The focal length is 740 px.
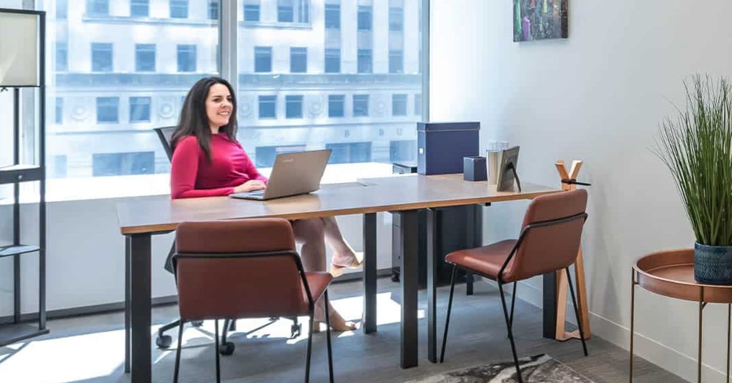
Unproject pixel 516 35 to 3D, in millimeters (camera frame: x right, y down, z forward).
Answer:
(841, -873, 4133)

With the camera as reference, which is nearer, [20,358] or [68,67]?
[20,358]

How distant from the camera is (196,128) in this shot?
3598mm

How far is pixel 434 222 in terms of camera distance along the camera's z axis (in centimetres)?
337

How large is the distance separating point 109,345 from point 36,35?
1.56 m

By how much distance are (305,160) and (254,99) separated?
1.59m

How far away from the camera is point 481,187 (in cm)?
361

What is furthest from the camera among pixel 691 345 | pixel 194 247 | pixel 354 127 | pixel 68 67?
pixel 354 127

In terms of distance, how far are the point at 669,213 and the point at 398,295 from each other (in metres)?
1.75

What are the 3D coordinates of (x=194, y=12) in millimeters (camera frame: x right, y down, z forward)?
(-1039, -1081, 4469)

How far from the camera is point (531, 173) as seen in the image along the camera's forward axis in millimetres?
4145

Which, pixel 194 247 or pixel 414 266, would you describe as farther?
pixel 414 266

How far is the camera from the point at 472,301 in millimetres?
4320

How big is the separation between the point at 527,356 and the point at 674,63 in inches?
57.3

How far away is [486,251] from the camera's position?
3461 mm

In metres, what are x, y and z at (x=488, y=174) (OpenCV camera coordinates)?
(0.61, -0.09, 3.70)

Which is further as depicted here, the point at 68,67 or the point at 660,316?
the point at 68,67

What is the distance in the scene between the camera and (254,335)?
3.74 metres

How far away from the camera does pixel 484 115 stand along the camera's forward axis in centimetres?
454

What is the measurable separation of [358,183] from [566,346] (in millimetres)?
1311

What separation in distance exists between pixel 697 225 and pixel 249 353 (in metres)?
2.08

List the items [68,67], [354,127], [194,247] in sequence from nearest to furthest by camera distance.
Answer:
1. [194,247]
2. [68,67]
3. [354,127]

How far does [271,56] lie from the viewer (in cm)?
473
